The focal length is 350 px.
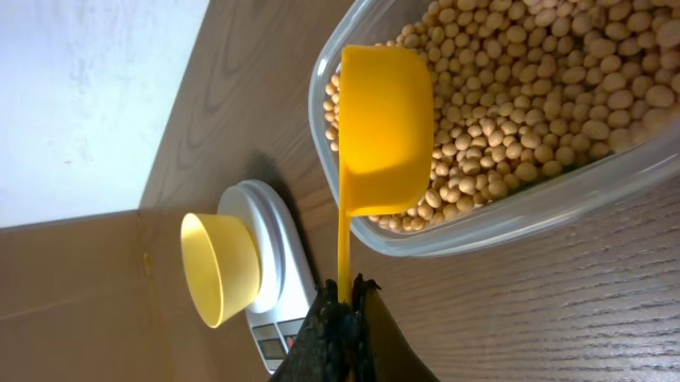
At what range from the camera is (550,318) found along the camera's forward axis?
0.178 meters

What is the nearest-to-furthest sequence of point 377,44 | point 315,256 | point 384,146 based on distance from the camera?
point 384,146 < point 377,44 < point 315,256

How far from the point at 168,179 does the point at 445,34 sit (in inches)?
27.57

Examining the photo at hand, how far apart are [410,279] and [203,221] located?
0.200 metres

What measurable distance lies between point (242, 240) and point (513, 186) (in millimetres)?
266

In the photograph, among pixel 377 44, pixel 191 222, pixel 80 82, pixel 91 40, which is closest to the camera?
pixel 377 44

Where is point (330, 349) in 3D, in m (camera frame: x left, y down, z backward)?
(0.001, 0.031, -0.067)

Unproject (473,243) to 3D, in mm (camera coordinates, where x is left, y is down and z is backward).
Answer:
(-52, 21, -131)

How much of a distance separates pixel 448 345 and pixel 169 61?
1.806ft

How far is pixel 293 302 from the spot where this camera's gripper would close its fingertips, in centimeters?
25.5

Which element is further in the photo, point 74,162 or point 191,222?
point 74,162

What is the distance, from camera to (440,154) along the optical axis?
0.154 metres

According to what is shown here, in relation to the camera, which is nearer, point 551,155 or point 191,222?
point 551,155

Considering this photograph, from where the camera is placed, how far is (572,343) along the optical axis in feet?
0.563

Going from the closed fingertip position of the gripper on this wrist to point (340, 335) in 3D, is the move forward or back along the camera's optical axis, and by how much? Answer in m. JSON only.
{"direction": "back", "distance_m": 0.023}

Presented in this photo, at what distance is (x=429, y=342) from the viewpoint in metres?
0.241

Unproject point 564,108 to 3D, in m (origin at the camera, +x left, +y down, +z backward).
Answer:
(-0.085, -0.030, -0.127)

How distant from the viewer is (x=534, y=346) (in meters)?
0.186

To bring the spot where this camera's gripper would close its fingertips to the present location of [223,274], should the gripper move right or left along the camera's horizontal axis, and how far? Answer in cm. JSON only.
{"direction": "left", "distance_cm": 10.1}

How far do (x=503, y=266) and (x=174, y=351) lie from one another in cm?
93.4

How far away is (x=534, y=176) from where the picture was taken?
12.9 cm

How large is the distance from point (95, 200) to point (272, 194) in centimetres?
79.0

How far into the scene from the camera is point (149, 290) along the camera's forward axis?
0.995 meters

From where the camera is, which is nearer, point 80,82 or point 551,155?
point 551,155

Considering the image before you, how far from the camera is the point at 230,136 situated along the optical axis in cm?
45.8

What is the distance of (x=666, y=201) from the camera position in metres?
0.139

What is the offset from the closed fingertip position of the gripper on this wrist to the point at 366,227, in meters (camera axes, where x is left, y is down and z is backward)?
(-0.015, -0.016, -0.076)
